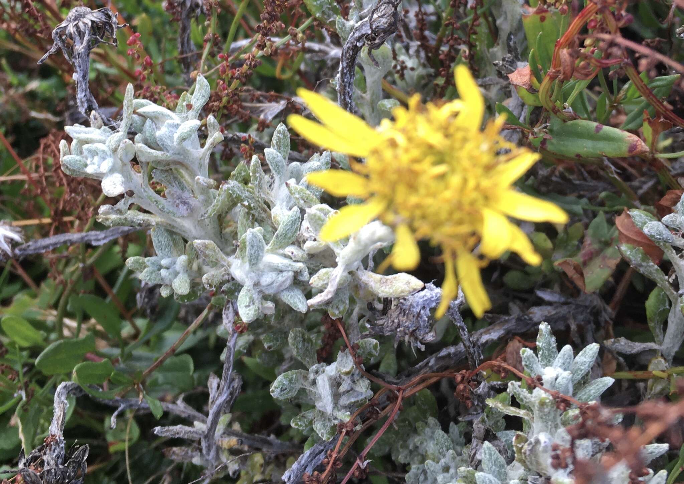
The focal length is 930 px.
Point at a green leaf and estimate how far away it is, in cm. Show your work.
Location: (589, 141)
Edge pixels: (531, 139), (647, 146)
Apparent size = √((647 - 531)² + (146 - 139)²) = 116 px
Actual size ≈ 1.8 cm
Depth = focal length · actual size / apparent size = 930 · 1.8 / 116 = 14.4 cm
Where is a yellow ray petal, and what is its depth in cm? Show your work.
Location: (338, 118)
Edge pixels: (297, 91), (376, 141)
Apparent size = √((376 - 297)² + (141 - 91)²) = 93 px
Actual size ≈ 1.1 cm
Depth = focal length · actual size / apparent size = 930 · 1.1 / 93 = 11.0 cm
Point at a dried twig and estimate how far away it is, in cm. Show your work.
Location: (72, 240)
Edge pixels: (12, 252), (139, 228)
Apparent size = √((139 - 12)² + (252 - 228)²) = 129 px
Actual size ≈ 2.2 cm
Depth = focal length · actual size / apparent size = 930 · 2.2 / 129 = 15.9 cm
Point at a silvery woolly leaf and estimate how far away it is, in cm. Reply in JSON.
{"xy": [389, 283], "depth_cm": 13.2}
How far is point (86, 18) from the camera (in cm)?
14.3
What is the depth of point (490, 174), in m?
0.111
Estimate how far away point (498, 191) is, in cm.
11.0
